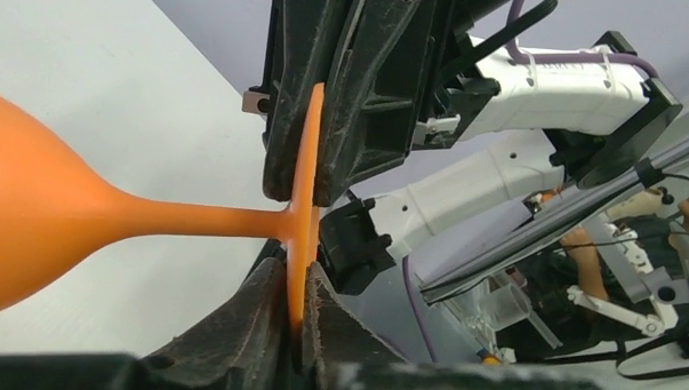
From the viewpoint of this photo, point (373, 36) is 159 mm away.
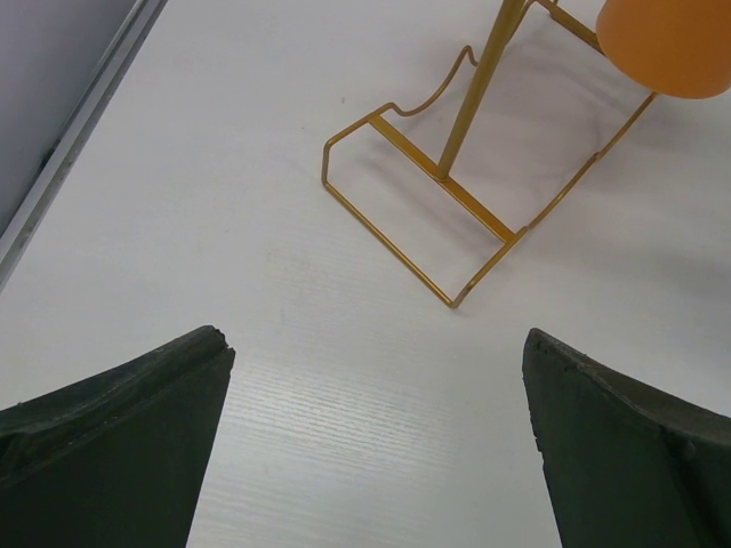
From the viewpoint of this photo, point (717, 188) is 451 mm away.
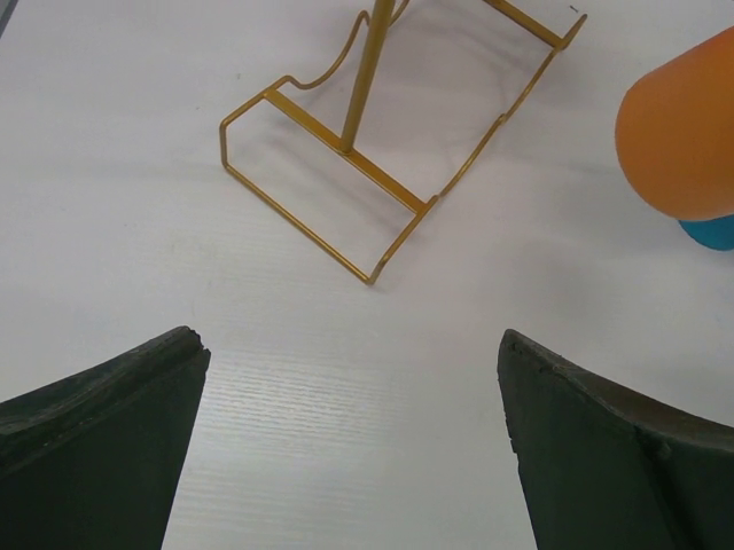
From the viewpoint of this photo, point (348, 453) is 332 mm away.
